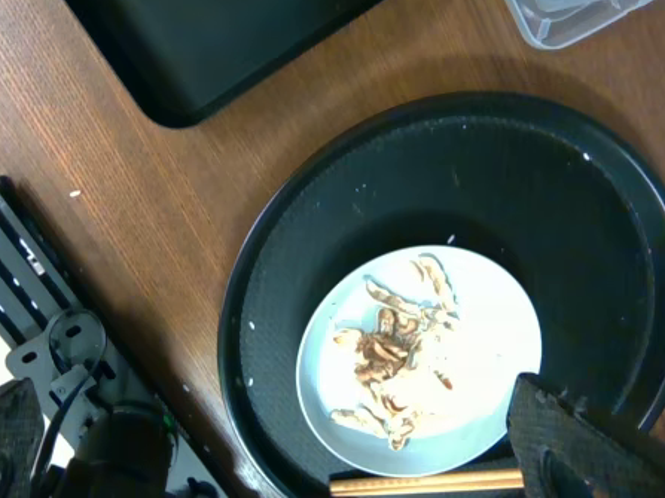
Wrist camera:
1. How much space is there between your fingertips and the plate located at column 420, row 363 (cm)? Just the number.
30.2
2. Distance and direction, both horizontal and vertical, from the gripper's aim to the flat black box located at column 226, row 23 (cm)? Just the number. Use signs: + is right and up.
[-3.5, +5.6]
3. Along the gripper's pointing direction, would the flat black box located at column 226, row 23 lie beyond a 60 centimeters advance?
No
